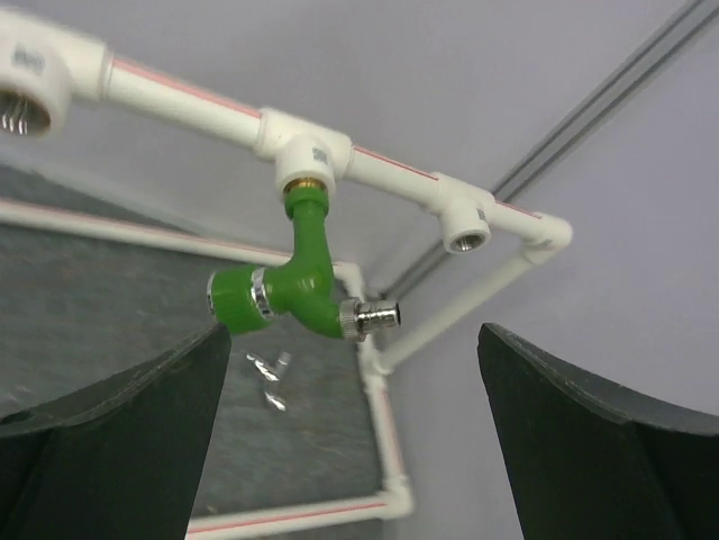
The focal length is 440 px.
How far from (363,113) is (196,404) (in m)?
0.515

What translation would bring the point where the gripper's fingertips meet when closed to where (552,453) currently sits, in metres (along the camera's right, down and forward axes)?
(0.044, 0.019, -0.055)

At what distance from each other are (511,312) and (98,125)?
60.2cm

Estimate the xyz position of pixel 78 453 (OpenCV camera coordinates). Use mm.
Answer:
(-44, 29, 69)

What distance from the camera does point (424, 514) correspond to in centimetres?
60.0

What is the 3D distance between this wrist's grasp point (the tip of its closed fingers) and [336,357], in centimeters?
55.5

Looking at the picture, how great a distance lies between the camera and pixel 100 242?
59.5cm

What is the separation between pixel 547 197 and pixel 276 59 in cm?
38.9

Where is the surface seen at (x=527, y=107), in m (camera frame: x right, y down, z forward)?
(0.220, -0.212, 0.564)

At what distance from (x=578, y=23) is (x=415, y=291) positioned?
46.5 centimetres

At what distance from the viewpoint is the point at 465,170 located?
64.3 centimetres

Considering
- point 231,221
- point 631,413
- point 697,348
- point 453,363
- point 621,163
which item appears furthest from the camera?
point 231,221

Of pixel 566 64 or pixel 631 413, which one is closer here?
pixel 631 413

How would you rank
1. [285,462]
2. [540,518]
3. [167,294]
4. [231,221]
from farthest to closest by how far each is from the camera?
1. [231,221]
2. [167,294]
3. [285,462]
4. [540,518]

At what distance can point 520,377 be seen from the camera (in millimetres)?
110

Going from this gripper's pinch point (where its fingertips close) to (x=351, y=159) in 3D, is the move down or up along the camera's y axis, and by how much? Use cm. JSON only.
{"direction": "up", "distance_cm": 9.9}

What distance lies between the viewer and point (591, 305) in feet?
1.579

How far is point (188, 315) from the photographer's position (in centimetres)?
60.2

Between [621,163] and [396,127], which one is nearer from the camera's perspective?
[621,163]

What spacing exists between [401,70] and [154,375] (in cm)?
51.5

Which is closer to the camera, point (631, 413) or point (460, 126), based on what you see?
point (631, 413)

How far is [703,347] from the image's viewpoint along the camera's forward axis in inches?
14.71

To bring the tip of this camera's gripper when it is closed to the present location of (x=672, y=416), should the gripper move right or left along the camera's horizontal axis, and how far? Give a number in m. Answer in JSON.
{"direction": "right", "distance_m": 0.053}

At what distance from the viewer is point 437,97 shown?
0.555 metres

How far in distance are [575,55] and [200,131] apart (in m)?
0.463

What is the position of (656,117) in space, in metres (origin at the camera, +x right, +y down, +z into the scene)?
(0.330, -0.169, 0.478)

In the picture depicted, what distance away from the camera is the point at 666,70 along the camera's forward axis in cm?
48.3
